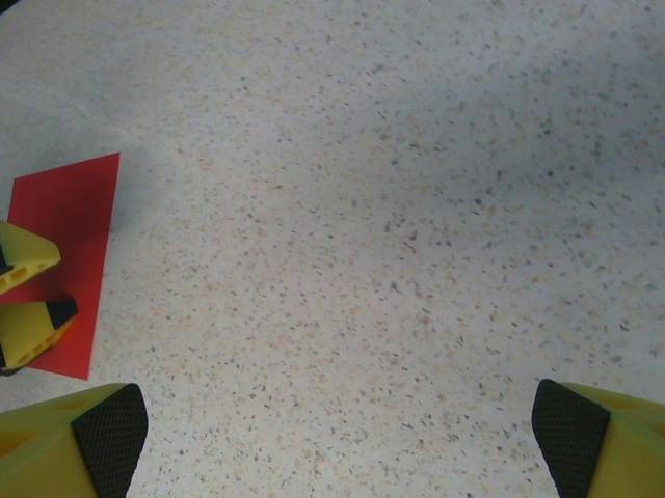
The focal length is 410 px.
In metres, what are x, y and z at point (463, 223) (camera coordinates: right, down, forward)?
(0.063, -0.015, 0.199)

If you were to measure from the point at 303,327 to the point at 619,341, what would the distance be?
0.151 metres

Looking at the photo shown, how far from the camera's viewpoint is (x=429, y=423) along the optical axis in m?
0.191

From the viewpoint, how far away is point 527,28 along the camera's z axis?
198mm

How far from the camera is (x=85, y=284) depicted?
35.0 centimetres

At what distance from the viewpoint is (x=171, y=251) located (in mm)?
301

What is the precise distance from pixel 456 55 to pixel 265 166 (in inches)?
5.20

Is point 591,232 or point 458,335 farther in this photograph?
point 458,335

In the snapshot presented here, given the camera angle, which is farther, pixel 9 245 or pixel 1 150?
pixel 1 150

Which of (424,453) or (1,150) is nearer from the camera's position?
(424,453)

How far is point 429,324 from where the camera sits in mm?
199

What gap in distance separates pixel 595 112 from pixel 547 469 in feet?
0.507

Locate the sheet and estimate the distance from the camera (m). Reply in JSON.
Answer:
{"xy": [68, 239], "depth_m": 0.377}

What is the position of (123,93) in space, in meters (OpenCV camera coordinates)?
(-0.194, -0.147, 0.371)

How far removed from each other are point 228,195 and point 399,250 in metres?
0.133

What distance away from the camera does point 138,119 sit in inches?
13.84

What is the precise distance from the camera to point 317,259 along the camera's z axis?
237mm

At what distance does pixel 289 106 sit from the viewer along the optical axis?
0.878 feet
